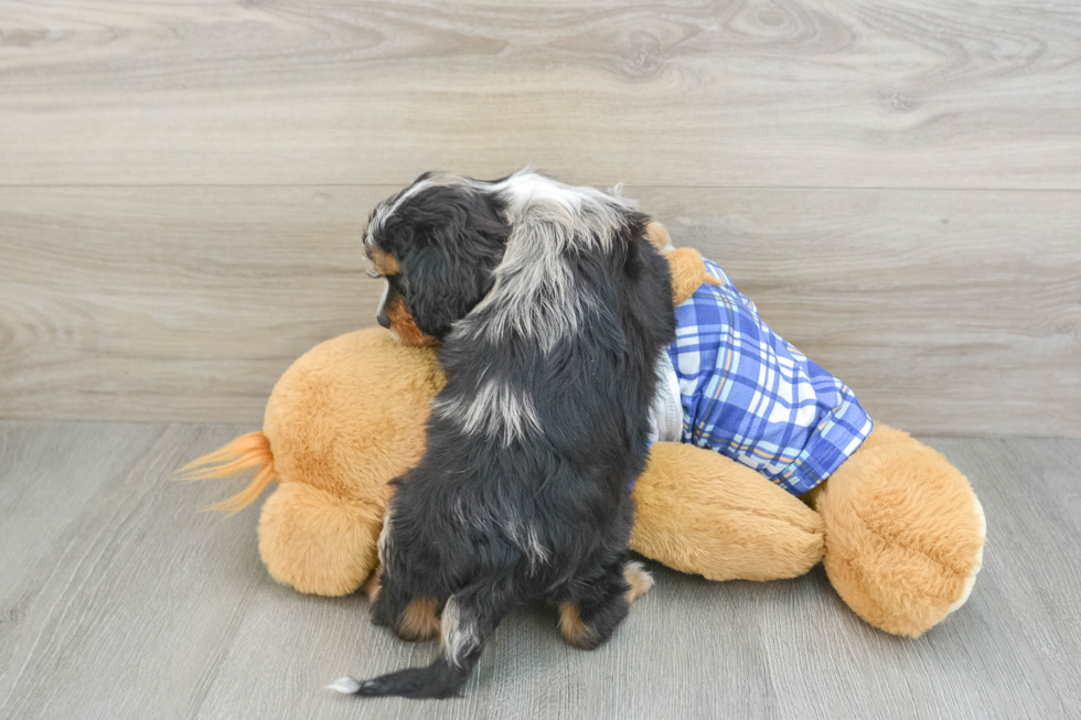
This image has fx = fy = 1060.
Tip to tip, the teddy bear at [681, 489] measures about 53.0 centimeters.
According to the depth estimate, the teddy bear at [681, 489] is 71.8 centimeters from the camera.
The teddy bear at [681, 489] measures 21.1 centimeters across.
